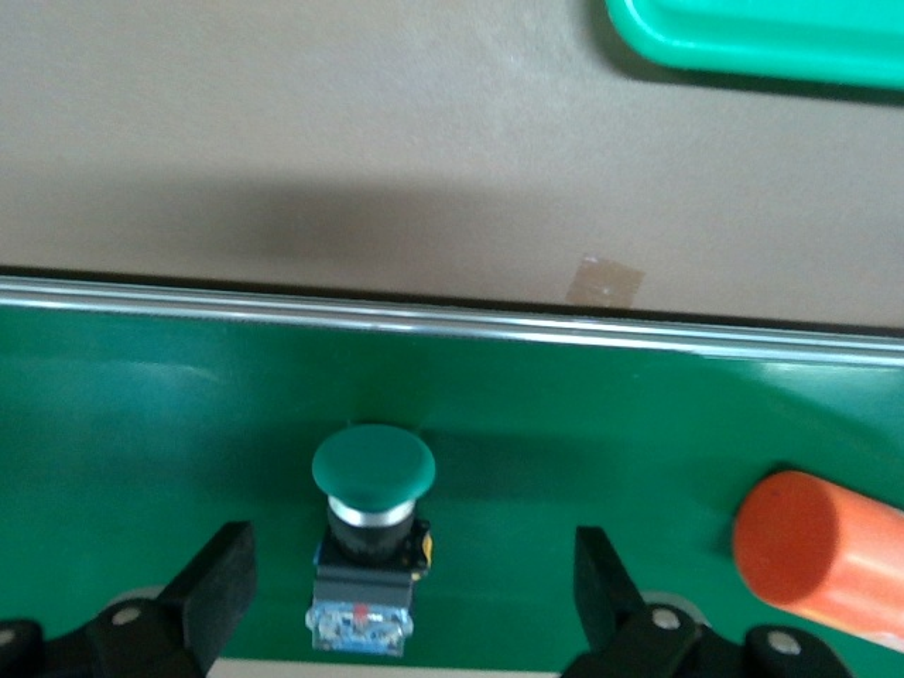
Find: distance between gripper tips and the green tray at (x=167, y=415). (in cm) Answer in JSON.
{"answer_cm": 9.5}
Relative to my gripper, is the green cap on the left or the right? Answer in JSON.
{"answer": "left"}
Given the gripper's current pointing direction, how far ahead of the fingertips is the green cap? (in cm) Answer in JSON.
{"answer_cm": 0.9}
